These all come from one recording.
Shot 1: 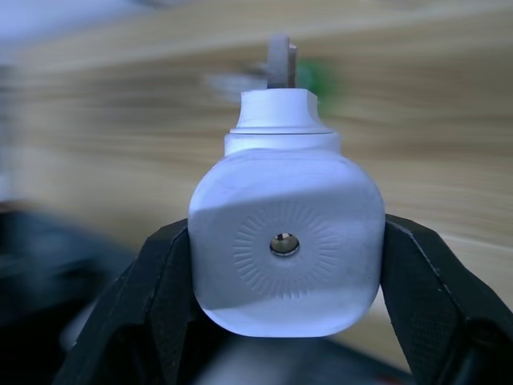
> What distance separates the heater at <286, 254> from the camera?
The heater at <286, 254> sits about 0.091 m away.
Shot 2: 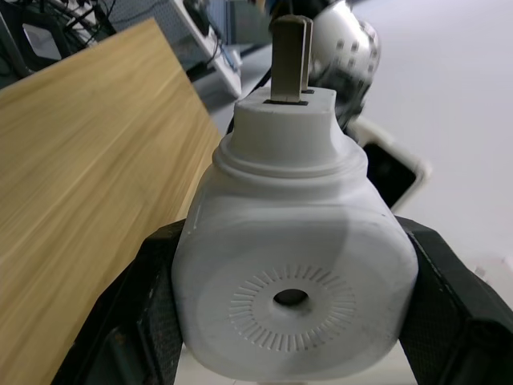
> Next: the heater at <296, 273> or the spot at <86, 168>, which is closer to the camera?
The heater at <296, 273>.
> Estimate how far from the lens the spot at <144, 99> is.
Roughly 0.450 m from the viewpoint.
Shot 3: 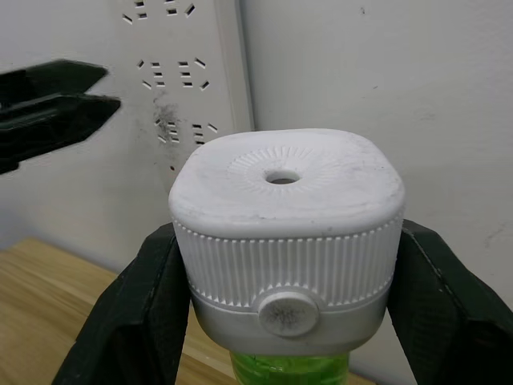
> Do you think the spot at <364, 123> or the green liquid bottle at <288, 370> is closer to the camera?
The nearer one is the green liquid bottle at <288, 370>.
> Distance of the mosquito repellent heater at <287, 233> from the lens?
0.061 m, roughly.
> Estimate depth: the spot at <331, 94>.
It's 0.199 m away.
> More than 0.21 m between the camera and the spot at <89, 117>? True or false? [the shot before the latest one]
True.
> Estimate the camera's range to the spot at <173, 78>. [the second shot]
Looks like 0.551 m.
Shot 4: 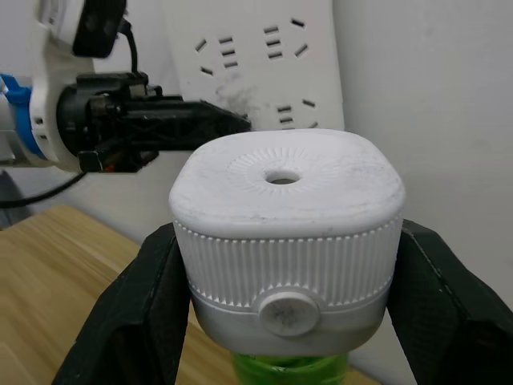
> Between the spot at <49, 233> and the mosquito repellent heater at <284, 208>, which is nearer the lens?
Should be the mosquito repellent heater at <284, 208>.
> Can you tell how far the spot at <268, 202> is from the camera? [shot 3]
It's 0.066 m away.
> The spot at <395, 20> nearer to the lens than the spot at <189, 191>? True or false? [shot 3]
False.
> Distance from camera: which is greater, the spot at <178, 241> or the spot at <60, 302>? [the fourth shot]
My answer is the spot at <60, 302>.
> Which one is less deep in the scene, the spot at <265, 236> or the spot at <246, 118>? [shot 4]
the spot at <265, 236>
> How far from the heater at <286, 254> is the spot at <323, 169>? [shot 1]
It comes to 0.027 m.
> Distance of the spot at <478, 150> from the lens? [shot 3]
It's 0.175 m away.
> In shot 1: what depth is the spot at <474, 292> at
Roughly 0.062 m from the viewpoint.
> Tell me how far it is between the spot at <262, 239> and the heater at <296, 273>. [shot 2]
The distance is about 0.012 m.
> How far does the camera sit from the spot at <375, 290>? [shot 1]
Close to 0.090 m.
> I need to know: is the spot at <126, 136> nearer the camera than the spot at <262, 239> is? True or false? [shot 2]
False.
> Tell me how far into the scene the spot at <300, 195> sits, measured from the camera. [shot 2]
Depth: 0.066 m.
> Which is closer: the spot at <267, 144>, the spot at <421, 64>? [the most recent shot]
The spot at <267, 144> is closest.
